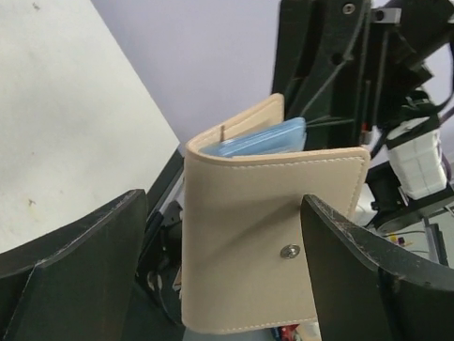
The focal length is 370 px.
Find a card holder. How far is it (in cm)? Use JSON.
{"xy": [243, 286], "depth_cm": 16.2}
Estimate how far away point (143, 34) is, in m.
0.741
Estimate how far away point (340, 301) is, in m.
0.094
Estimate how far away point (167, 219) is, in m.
0.580
